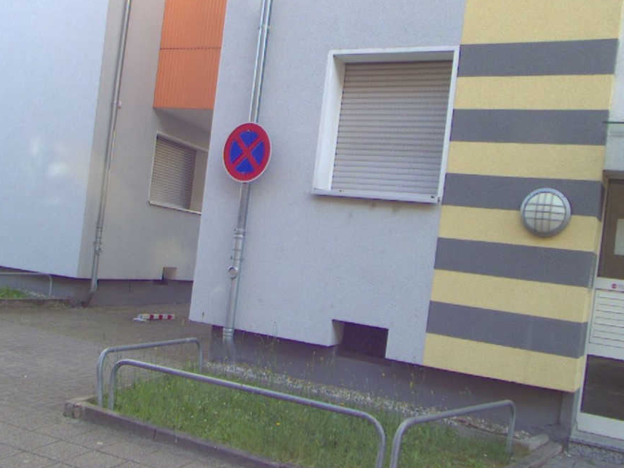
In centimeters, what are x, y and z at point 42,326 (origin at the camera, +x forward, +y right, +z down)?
(931, -370, 122)

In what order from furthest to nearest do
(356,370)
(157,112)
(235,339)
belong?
(157,112) > (235,339) > (356,370)

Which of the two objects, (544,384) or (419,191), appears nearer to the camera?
(544,384)

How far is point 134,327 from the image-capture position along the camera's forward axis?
10482 mm

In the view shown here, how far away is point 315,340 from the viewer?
22.5 ft

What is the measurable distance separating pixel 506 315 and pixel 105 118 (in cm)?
813

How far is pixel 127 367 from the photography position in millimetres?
7283

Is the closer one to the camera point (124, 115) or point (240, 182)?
point (240, 182)

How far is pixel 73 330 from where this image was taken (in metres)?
9.41

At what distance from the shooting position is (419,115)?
692 cm

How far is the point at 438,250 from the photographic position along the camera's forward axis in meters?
6.41

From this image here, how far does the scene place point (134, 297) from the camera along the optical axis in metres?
13.5

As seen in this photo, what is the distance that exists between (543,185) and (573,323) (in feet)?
3.66

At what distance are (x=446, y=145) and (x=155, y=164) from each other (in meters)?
8.66

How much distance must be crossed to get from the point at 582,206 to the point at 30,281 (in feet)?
31.3

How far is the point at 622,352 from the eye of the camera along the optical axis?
6150 mm

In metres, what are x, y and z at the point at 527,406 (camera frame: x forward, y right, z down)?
(6.16, 1.83, 1.43)

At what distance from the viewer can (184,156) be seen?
49.1 ft

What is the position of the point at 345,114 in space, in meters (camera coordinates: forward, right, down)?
(7.24, 0.32, -1.16)

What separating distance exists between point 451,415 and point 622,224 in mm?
2151

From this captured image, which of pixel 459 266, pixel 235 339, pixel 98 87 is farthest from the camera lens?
pixel 98 87

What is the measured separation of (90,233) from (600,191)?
844 cm

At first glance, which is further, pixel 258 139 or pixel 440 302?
pixel 258 139
